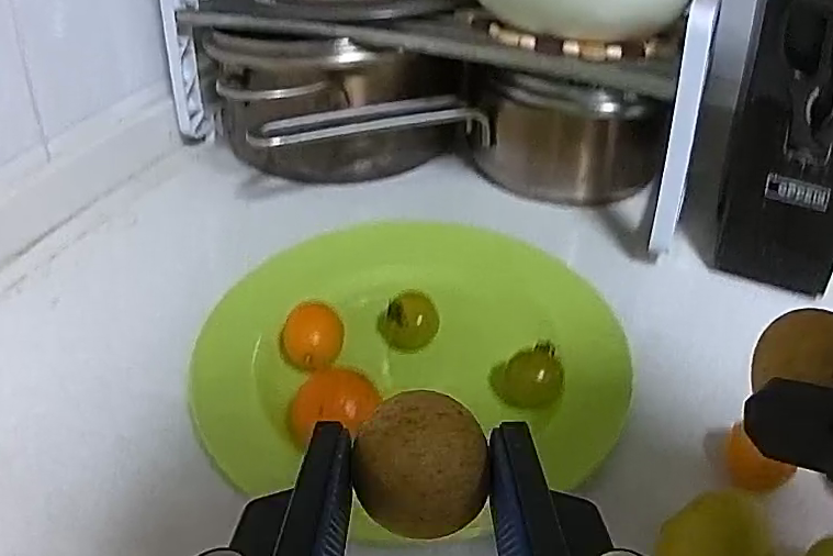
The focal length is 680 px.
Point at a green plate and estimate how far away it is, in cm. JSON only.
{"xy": [503, 293], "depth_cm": 38.4}
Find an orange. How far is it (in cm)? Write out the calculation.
Location: (331, 393)
Opposite edges: (288, 415), (377, 390)
Span in pixels = √((377 - 288)² + (415 - 390)²) = 92 px
Actual span ≈ 4.0 cm
Distance = focal length × actual span / span in pixels = 680 × 4.0 / 92 = 29.6 cm
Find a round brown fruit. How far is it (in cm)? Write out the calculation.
Location: (424, 447)
Opposite edges: (420, 390), (420, 538)
Span in pixels = 538 - 390 = 148 px
Actual span ≈ 2.6 cm
Distance = focal length × actual span / span in pixels = 680 × 2.6 / 148 = 11.9 cm
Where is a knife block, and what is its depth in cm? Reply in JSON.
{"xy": [825, 70], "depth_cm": 30.3}
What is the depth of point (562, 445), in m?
0.290
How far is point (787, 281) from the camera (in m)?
0.392
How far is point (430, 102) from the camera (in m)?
0.462
